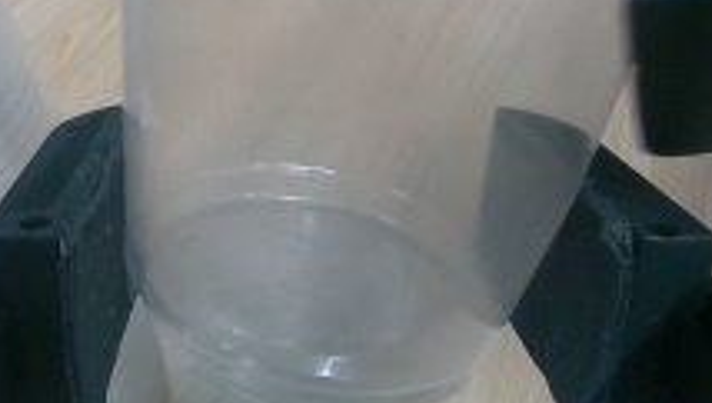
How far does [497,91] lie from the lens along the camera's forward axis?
7.4 cm

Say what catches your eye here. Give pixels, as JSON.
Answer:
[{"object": "clear plastic cup", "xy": [341, 74]}]

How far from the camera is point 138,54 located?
0.081 m

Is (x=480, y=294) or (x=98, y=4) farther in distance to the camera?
(x=98, y=4)

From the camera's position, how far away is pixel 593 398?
0.295 feet

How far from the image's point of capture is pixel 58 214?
7.6 cm

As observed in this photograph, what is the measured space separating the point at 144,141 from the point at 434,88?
0.036 metres

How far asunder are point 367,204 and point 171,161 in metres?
0.024

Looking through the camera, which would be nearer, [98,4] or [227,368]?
[227,368]

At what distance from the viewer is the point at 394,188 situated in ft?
0.266

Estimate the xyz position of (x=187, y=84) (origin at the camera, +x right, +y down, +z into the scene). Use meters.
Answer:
(-0.019, -0.013, 0.078)

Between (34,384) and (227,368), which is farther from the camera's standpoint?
(227,368)

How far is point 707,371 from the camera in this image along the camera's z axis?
0.083 metres

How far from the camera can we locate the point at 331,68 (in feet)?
0.239

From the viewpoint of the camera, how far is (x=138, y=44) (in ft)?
0.264

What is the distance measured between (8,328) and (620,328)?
0.066 m

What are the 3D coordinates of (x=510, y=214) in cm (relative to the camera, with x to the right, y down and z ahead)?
(1.7, 0.1, 8.5)

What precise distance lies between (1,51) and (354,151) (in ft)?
0.291
